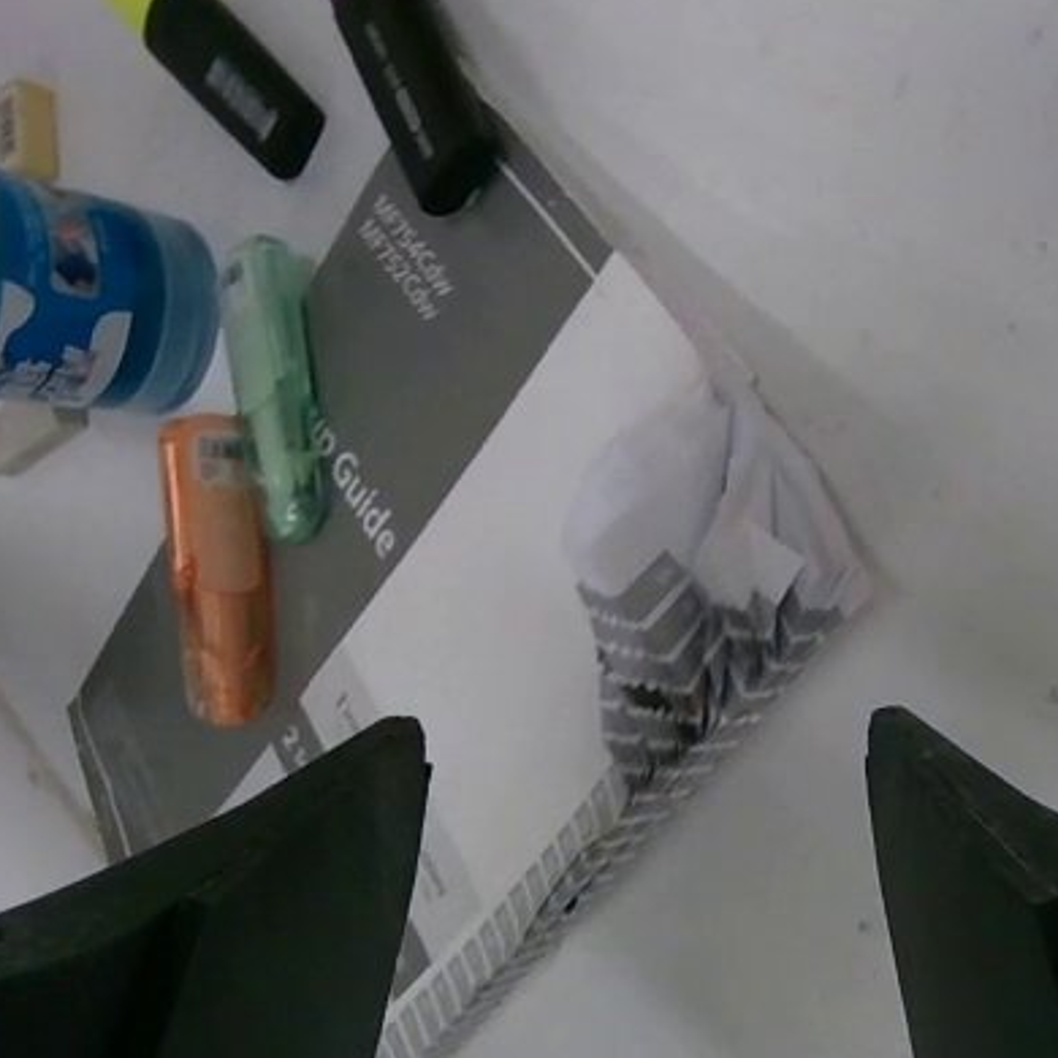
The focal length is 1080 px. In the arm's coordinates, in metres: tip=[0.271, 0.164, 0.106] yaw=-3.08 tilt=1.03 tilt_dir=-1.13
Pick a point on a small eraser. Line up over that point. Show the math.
Small eraser: pixel (14, 123)
Spot straight below the gripper: (873, 702)
Offset right in the picture: about -0.304 m
Offset up in the picture: about 0.197 m
Picture right, in the arm's axes = (cos(yaw), sin(yaw)) = (cos(-3.08), sin(-3.08)) = (-0.998, -0.062)
Picture up, in the arm's axes = (-sin(yaw), cos(yaw)) = (0.062, -0.998)
Move = offset right * picture right + offset up * picture up = -0.304 * (-0.998, -0.062) + 0.197 * (0.062, -0.998) = (0.316, -0.178) m
Target = tip + move = (0.271, 0.164) + (0.316, -0.178) = (0.587, -0.014) m
Length of the move = sqrt(0.316^2 + (-0.178)^2) = 0.363 m
Lined up already (within 0.02 m)? 0.363 >= 0.02, so no
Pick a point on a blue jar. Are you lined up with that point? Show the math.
Blue jar: pixel (42, 278)
Spot straight below the gripper: (873, 702)
Offset right in the picture: about -0.211 m
Offset up in the picture: about 0.114 m
Picture right, in the arm's axes = (cos(yaw), sin(yaw)) = (cos(-3.08), sin(-3.08)) = (-0.998, -0.062)
Picture up, in the arm's axes = (-sin(yaw), cos(yaw)) = (0.062, -0.998)
Move = offset right * picture right + offset up * picture up = -0.211 * (-0.998, -0.062) + 0.114 * (0.062, -0.998) = (0.218, -0.101) m
Target = tip + move = (0.271, 0.164) + (0.218, -0.101) = (0.489, 0.063) m
Length of the move = sqrt(0.218^2 + (-0.101)^2) = 0.240 m
Lined up (within 0.02 m)? 0.240 >= 0.02, so no
